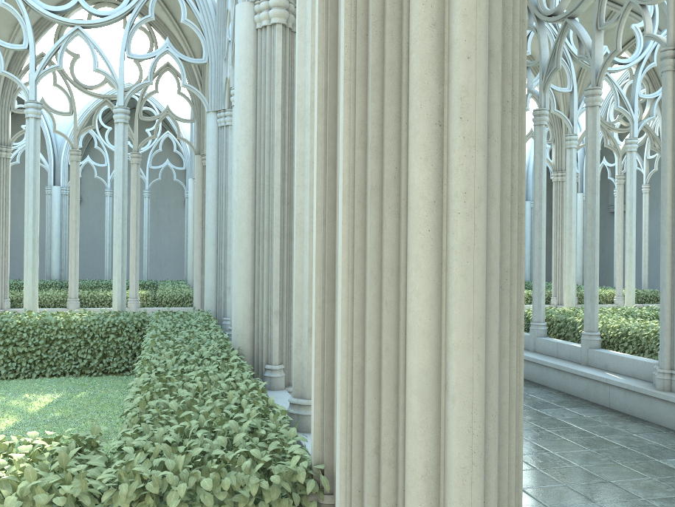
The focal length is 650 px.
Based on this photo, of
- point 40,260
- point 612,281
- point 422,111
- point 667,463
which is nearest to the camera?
point 422,111

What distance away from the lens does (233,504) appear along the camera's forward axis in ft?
8.55

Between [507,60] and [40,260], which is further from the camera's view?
[40,260]

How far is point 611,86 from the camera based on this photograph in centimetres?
1230

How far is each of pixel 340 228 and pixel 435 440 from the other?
0.78m

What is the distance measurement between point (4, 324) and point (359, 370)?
7.97 m

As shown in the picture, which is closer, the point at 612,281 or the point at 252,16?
the point at 252,16

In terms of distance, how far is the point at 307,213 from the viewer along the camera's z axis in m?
4.41

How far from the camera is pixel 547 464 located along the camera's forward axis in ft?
18.6

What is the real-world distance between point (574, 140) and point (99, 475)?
11.2 m

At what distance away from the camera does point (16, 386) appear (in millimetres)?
8278

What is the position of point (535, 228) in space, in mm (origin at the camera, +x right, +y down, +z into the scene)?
(3030, -378, 10079)

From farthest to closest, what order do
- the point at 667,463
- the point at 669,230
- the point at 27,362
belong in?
the point at 27,362
the point at 669,230
the point at 667,463

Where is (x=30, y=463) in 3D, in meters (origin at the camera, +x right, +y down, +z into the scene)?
(-1.32, 0.90, 2.79)

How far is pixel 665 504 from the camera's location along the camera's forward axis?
4.78 meters

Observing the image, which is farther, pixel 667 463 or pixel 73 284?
pixel 73 284

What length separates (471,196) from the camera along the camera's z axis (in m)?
2.07

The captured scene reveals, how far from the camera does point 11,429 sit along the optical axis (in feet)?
20.4

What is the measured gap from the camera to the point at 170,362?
491cm

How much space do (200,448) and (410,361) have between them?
1.17 m

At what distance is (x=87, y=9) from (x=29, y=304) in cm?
457

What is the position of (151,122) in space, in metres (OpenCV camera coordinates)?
(-7.69, -5.40, 26.86)

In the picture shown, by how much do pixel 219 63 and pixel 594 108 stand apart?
5.61 m
